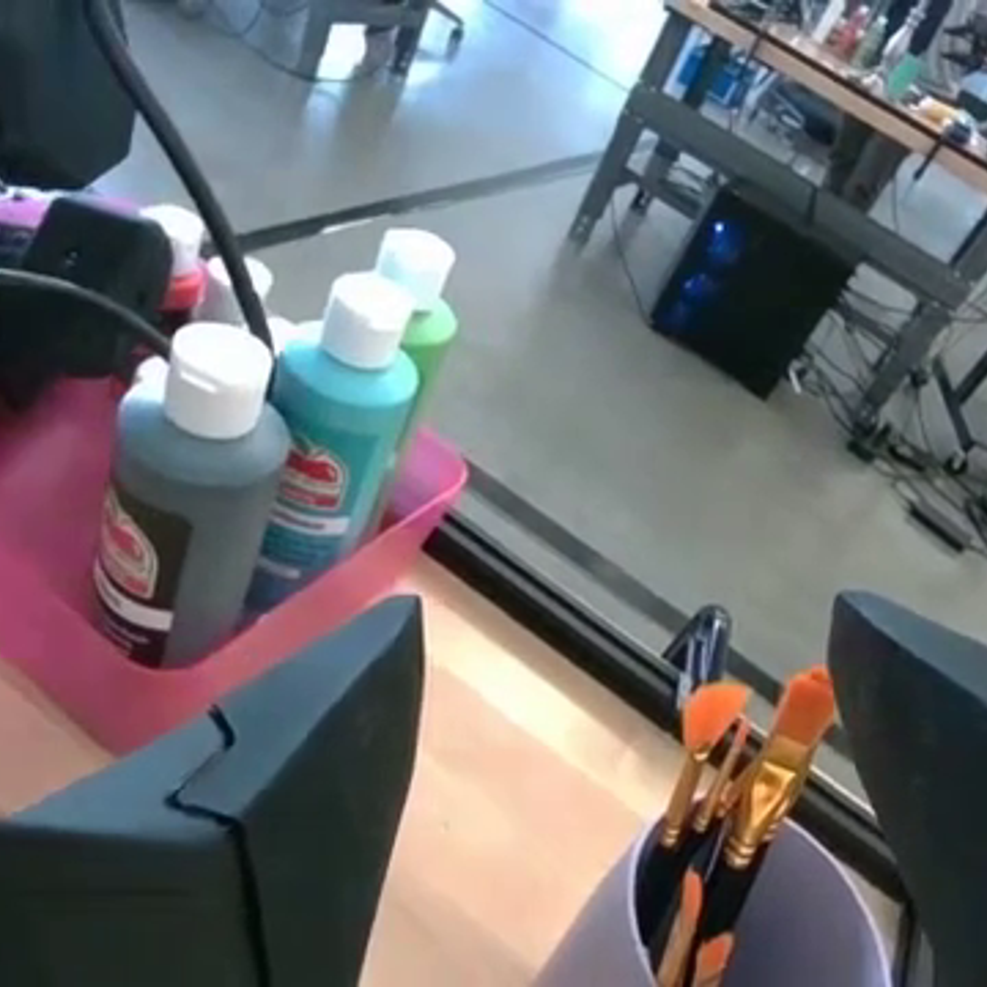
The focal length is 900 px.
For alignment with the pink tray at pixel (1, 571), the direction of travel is left.
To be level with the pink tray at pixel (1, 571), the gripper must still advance 6.6 inches.
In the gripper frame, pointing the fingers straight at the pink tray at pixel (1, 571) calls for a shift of 7.8 inches left and 2.9 inches down.
